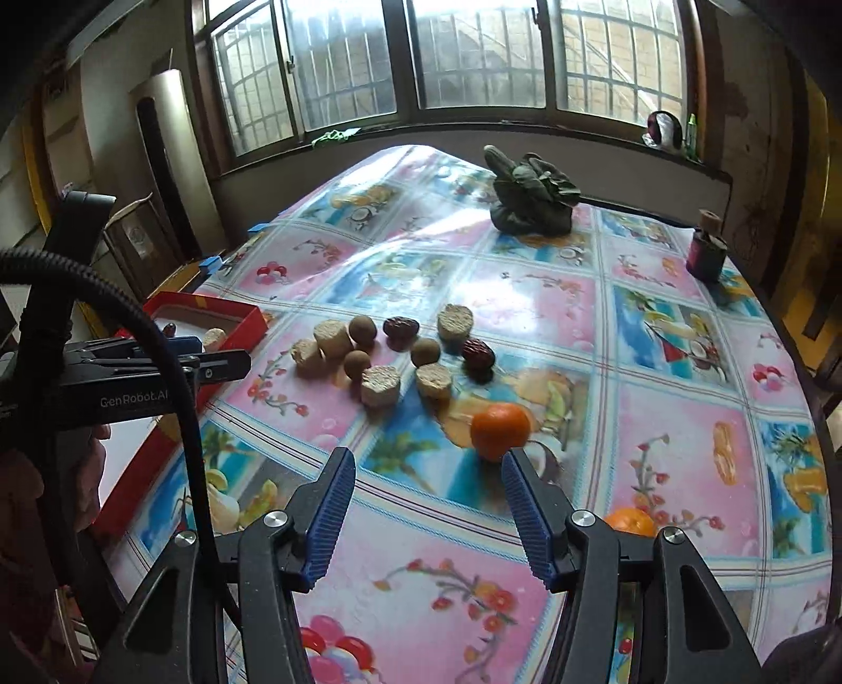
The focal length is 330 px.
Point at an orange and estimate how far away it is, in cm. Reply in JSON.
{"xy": [500, 430], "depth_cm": 16.9}
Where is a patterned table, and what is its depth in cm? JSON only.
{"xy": [684, 421], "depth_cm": 17.9}
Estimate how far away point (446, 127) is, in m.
1.01
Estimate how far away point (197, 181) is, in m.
1.30
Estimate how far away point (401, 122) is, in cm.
113.4
